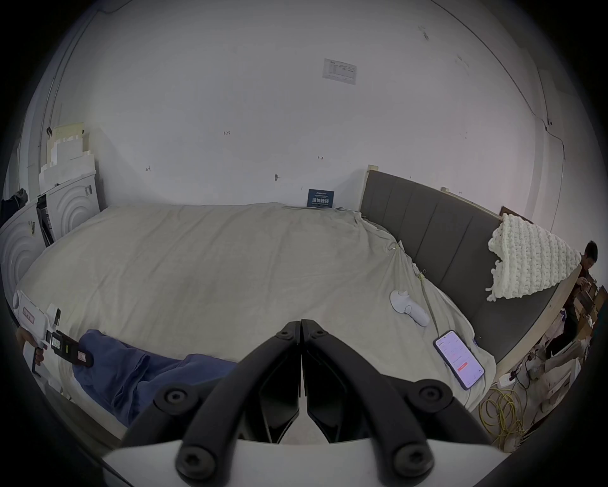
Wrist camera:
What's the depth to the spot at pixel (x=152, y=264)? Roughly 452 mm.
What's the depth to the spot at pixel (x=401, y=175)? Roughly 1183 mm.
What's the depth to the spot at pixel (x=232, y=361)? Roughly 273 mm.
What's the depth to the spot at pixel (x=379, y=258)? Roughly 625 mm.
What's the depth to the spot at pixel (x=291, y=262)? Roughly 567 mm.
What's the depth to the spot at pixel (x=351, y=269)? Roughly 556 mm.
